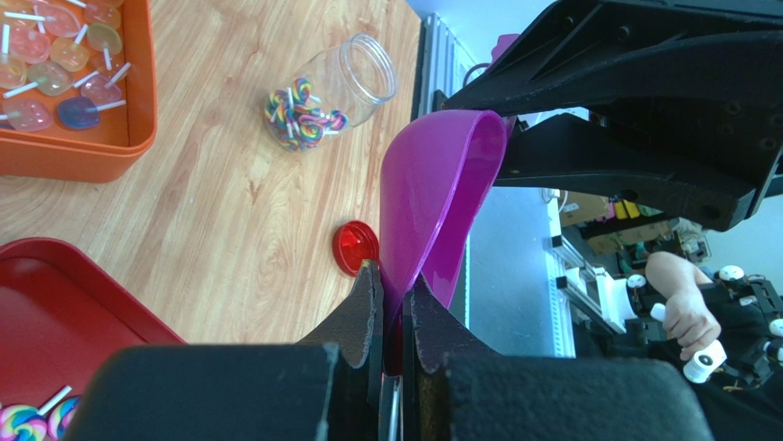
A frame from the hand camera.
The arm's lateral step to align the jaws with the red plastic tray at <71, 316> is 203 mm left.
